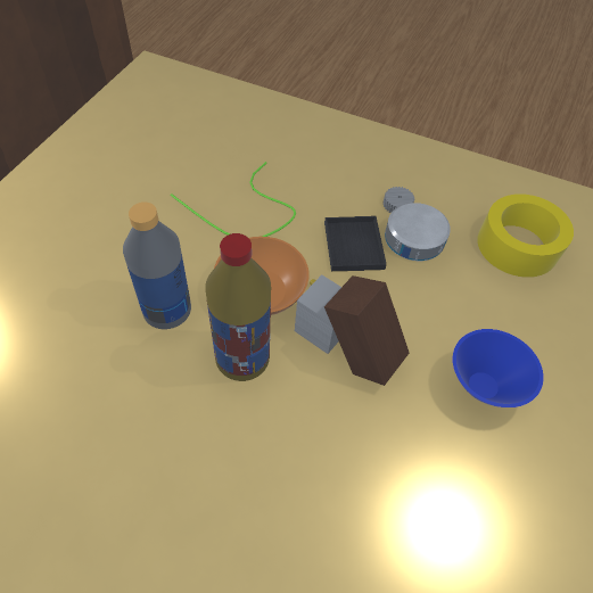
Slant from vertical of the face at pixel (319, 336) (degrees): 0°
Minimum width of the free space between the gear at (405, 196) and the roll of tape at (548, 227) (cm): 10.0 centimetres
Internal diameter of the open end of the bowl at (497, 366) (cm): 9.0 centimetres
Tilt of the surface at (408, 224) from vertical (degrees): 90°
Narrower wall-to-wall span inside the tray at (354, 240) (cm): 7.0 centimetres
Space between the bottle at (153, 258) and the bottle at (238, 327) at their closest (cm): 5.8 centimetres
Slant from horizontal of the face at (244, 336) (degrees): 90°
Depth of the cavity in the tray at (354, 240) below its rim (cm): 1.0 centimetres
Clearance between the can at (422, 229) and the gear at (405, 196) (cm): 0.6 centimetres
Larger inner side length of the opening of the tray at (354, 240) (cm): 8.5 centimetres
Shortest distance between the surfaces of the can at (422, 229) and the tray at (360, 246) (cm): 0.8 centimetres
